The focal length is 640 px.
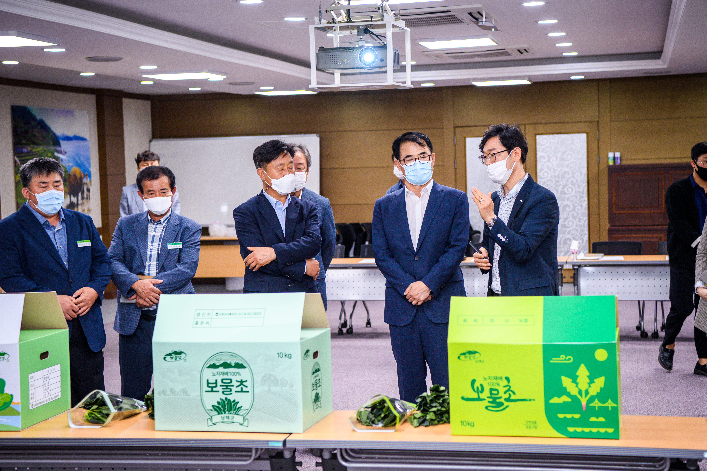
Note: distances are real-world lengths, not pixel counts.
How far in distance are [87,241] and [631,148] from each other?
27.9 feet

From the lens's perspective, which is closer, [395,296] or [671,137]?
[395,296]

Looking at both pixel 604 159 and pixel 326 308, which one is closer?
pixel 326 308

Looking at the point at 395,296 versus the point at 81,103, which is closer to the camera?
the point at 395,296

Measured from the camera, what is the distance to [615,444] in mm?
1719

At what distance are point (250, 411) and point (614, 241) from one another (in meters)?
5.79

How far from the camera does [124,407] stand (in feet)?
6.97

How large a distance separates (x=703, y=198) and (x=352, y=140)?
6.49 meters

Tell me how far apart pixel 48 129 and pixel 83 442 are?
803 centimetres

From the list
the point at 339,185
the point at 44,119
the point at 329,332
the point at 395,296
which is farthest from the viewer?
the point at 339,185

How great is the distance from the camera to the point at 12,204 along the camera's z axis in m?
8.44

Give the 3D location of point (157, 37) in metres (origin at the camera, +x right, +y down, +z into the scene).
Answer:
(-1.86, -1.88, 6.04)

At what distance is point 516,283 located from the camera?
2.92m

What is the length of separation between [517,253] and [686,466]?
121 cm

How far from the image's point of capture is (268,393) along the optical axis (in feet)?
6.17

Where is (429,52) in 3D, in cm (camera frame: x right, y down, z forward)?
(93, -226, 786)

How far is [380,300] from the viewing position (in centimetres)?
671

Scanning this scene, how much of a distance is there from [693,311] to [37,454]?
264 inches

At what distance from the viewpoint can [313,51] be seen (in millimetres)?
4059

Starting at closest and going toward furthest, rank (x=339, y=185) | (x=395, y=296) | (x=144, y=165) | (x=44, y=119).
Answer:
1. (x=395, y=296)
2. (x=144, y=165)
3. (x=44, y=119)
4. (x=339, y=185)

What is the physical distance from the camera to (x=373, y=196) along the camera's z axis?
1049 cm

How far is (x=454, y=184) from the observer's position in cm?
1027

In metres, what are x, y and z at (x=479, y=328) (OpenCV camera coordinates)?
(0.37, 0.27, 1.84)
